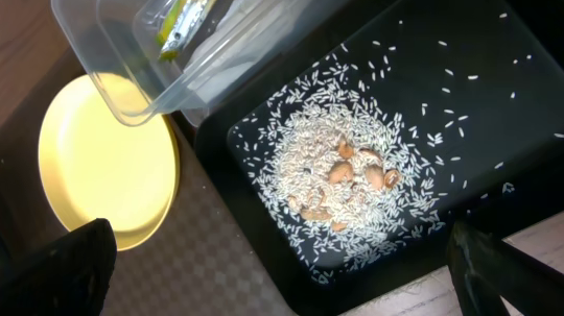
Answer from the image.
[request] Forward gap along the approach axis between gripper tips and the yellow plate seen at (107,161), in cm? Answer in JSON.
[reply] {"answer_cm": 24.7}
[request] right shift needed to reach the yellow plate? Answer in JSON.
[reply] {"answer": false}
